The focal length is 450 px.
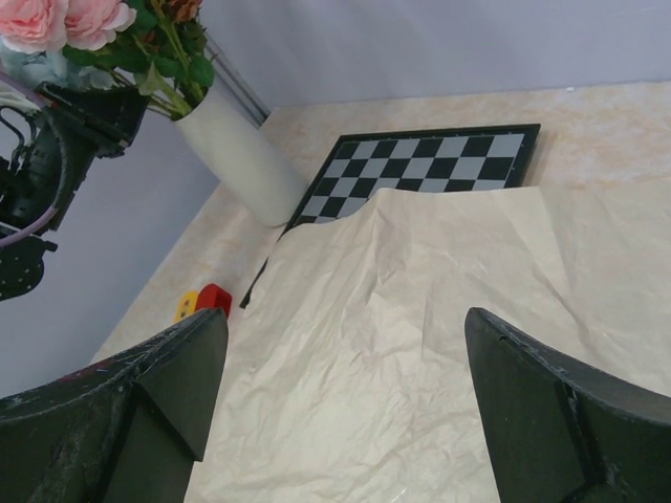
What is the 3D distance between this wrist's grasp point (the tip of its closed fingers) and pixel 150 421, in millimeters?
69

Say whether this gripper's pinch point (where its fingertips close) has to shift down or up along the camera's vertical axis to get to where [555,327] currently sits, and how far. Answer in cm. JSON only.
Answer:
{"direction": "down", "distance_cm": 4.6}

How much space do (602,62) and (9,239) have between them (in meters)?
0.663

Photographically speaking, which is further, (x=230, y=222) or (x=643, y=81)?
(x=230, y=222)

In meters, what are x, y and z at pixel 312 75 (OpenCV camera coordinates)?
(-0.039, -0.316, 0.817)

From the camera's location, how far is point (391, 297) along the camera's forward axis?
0.466m

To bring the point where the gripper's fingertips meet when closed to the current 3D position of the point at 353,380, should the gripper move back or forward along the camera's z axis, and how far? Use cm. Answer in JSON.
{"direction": "forward", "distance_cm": 30.3}

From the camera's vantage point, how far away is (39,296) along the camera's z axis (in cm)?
77.4

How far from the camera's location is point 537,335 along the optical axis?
15.61 inches

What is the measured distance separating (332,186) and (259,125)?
0.411 m

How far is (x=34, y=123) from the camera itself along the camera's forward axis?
49.1 centimetres

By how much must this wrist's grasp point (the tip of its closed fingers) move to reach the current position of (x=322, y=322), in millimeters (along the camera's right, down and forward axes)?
(-16, 57, 358)

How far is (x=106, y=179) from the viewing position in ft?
2.683

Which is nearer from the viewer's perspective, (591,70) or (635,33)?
(635,33)

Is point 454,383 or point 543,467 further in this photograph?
point 454,383

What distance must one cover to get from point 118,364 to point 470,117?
61.3cm

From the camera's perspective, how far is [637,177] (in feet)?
1.439

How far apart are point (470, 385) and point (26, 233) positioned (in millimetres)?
453

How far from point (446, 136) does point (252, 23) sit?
422 mm

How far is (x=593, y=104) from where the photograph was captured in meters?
0.521

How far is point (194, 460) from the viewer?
0.398 ft

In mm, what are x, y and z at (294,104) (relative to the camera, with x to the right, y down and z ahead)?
(-83, -299, 926)

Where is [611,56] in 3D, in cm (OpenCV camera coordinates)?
(31.4, -22.2, 49.8)

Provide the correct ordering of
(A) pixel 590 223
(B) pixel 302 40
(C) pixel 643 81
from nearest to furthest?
1. (A) pixel 590 223
2. (C) pixel 643 81
3. (B) pixel 302 40

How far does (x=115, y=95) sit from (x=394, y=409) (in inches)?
17.25

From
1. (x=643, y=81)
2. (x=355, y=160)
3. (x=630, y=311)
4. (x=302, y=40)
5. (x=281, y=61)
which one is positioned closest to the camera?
(x=630, y=311)

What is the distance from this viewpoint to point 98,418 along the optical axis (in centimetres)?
7.5
